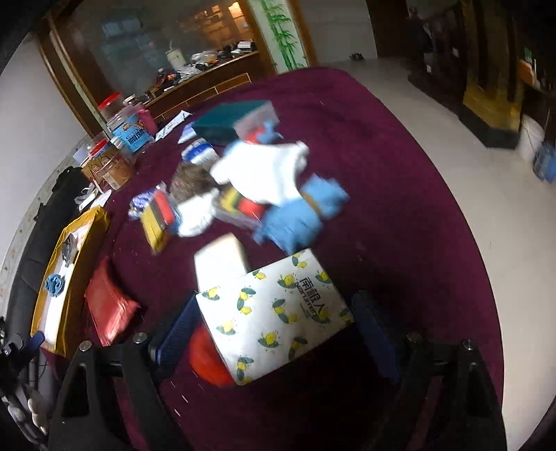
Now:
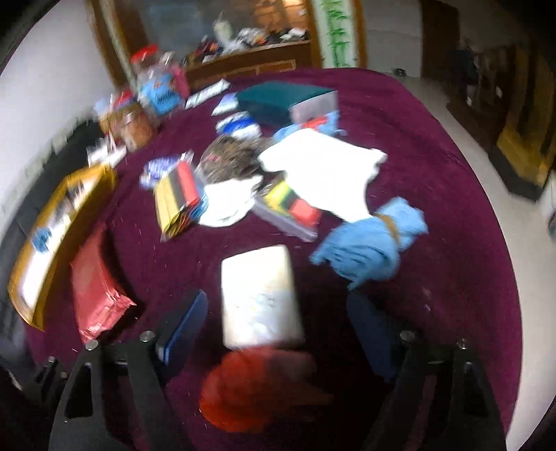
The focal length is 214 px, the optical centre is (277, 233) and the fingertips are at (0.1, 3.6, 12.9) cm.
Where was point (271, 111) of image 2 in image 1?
[221, 132]
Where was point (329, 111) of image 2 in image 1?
[265, 121]
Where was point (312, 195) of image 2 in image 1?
[251, 193]
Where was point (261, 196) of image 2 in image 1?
[219, 204]
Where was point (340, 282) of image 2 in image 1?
[281, 252]
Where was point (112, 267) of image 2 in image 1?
[118, 285]
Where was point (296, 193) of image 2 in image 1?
[242, 195]
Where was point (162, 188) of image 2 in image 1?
[146, 216]
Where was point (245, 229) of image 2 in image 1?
[212, 232]
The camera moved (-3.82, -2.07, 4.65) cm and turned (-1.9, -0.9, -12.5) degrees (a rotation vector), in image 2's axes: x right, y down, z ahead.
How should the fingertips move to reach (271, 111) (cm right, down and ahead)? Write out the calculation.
Same point in image 1: (221, 132)
Lens distortion: too large to triangulate
Depth by eye: about 25.1 cm
Right of the camera: about -0.8 cm
Down from the camera: about -16.2 cm
Offset = (right, down, depth) - fingertips = (-0.8, -16.2, 25.1) - (0.1, 3.6, 12.9) = (-0.9, -19.8, 12.2) cm
Between the fingers? no
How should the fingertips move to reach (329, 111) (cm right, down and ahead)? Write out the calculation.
Same point in image 1: (265, 121)
Lens distortion: too large to triangulate
Depth by eye: about 26.3 cm
Right of the camera: about 7.5 cm
Down from the camera: about -17.3 cm
Offset = (right, down, depth) - fingertips = (7.5, -17.3, 26.3) - (0.1, 3.6, 12.9) = (7.4, -20.9, 13.4) cm
Between the fingers? no
